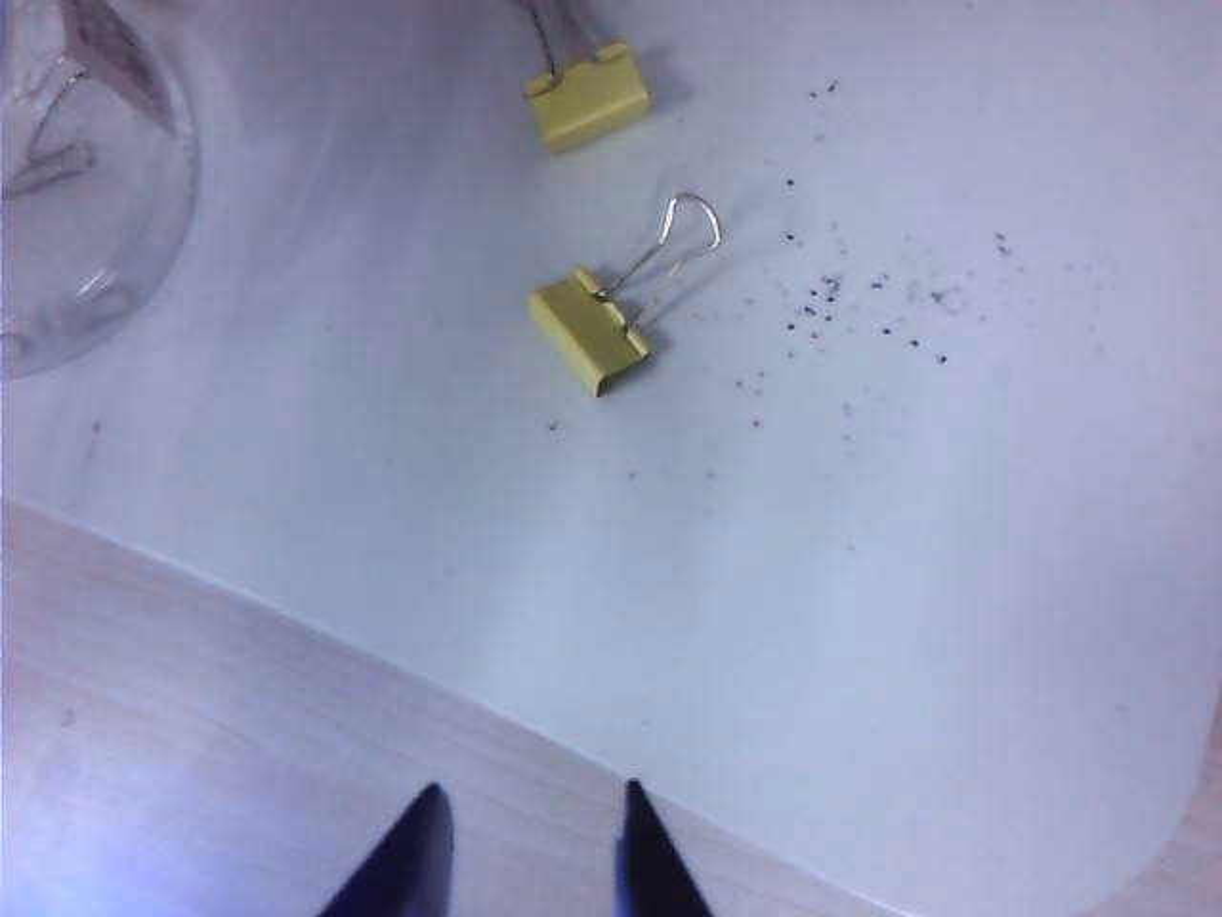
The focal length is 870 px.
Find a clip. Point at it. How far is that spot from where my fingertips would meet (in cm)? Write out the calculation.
Where the fingertips would meet: pixel (540, 794), depth ≈ 9.6 cm
Clip: pixel (583, 100), depth ≈ 19.6 cm
Forward = object depth − fingertip depth = 19.6 − 9.6 = 10.0 cm
Right of the fingertips ≈ 0.0 cm
Down from the fingertips ≈ -11.7 cm
Distance = √(forward² + right² + down²) = √(10.0² + 0.0² + (-11.7)²) = 15.4 cm
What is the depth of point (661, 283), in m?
0.200
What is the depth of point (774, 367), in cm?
19.5
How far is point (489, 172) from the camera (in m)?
0.207
